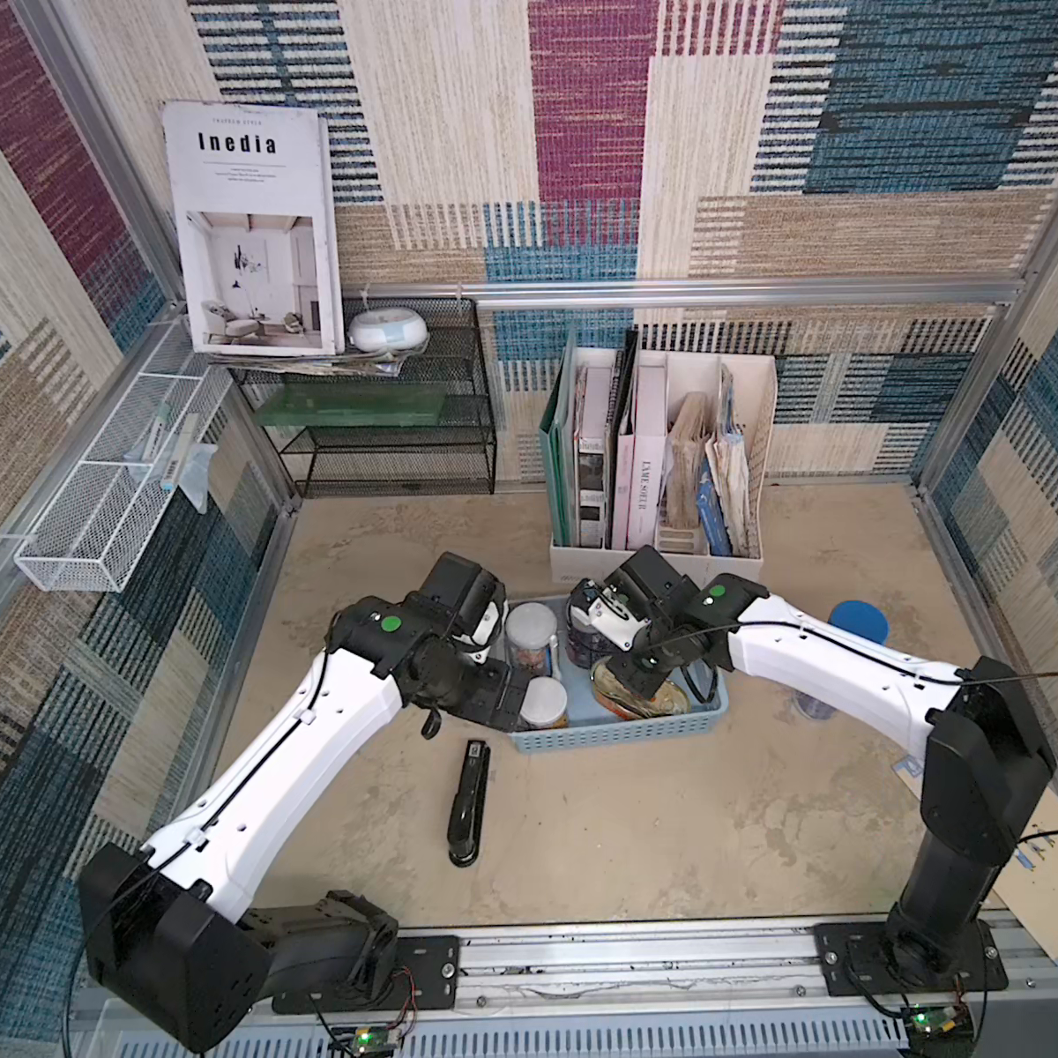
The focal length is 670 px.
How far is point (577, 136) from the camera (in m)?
0.81
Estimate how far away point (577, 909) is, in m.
0.80
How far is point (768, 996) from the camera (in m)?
0.74
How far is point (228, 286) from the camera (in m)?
0.81
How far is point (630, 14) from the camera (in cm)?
71.4
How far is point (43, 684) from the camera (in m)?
0.71
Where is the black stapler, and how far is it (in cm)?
(466, 820), 81.9 cm
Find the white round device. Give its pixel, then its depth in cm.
(382, 330), 87.1 cm
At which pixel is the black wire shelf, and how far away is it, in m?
(404, 405), 1.048 m
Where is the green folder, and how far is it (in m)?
(557, 429), 0.866 m
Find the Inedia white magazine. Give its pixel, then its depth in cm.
(254, 185), 77.4 cm
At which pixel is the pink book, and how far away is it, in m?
(639, 524), 1.054 m
